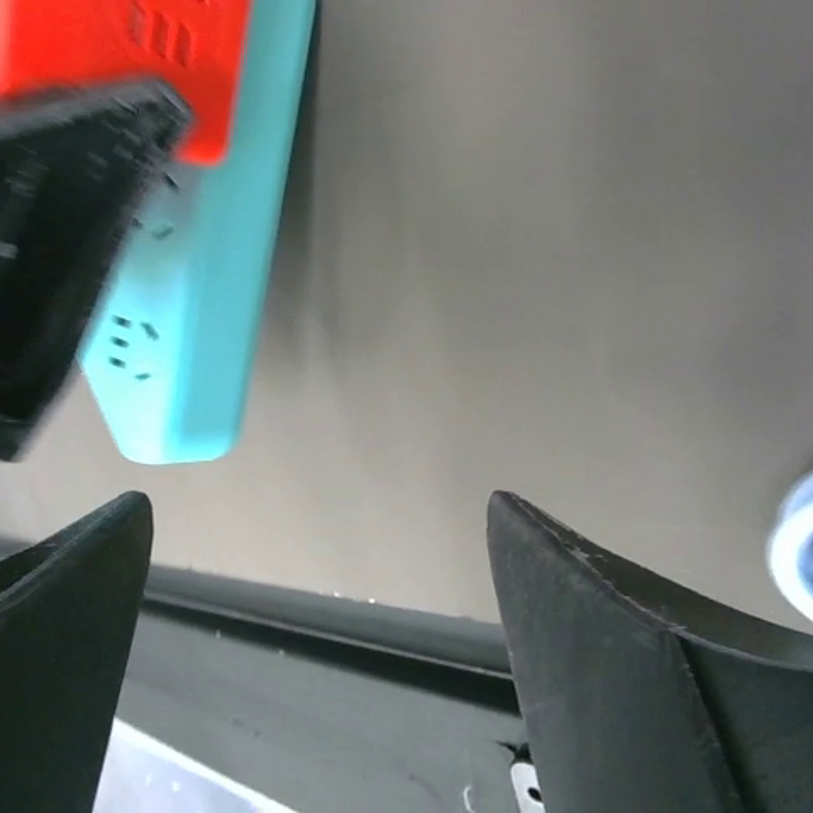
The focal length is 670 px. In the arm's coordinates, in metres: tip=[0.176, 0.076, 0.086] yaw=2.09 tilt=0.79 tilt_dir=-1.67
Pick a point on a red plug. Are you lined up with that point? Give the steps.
Red plug: pixel (48, 49)
Going straight down, the gripper lands at: (484, 391)
Error right in the image ≈ -0.053 m
Error up in the image ≈ 0.091 m
Image right, in the arm's axes = (cos(yaw), sin(yaw)) = (cos(2.09), sin(2.09)) = (-0.496, 0.868)
Image up, in the arm's axes = (-sin(yaw), cos(yaw)) = (-0.868, -0.496)
Move = error right × image right + error up × image up = -0.053 × (-0.496, 0.868) + 0.091 × (-0.868, -0.496) = (-0.053, -0.091) m
Goal = tip + move = (0.176, 0.076) + (-0.053, -0.091) = (0.123, -0.015) m
Distance to move = √((-0.053)² + (-0.091)²) = 0.105 m
Lined up (within 0.02 m)? 0.105 ≥ 0.02, so no
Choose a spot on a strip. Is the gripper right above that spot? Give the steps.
Strip: pixel (193, 341)
Going straight down, the gripper lands at: (484, 391)
Error right in the image ≈ -0.063 m
Error up in the image ≈ 0.019 m
Image right, in the arm's axes = (cos(yaw), sin(yaw)) = (cos(2.09), sin(2.09)) = (-0.496, 0.868)
Image up, in the arm's axes = (-sin(yaw), cos(yaw)) = (-0.868, -0.496)
Move = error right × image right + error up × image up = -0.063 × (-0.496, 0.868) + 0.019 × (-0.868, -0.496) = (0.015, -0.064) m
Goal = tip + move = (0.176, 0.076) + (0.015, -0.064) = (0.191, 0.012) m
Distance to move = √(0.015² + (-0.064)²) = 0.066 m
Lined up (within 0.02 m)? 0.066 ≥ 0.02, so no
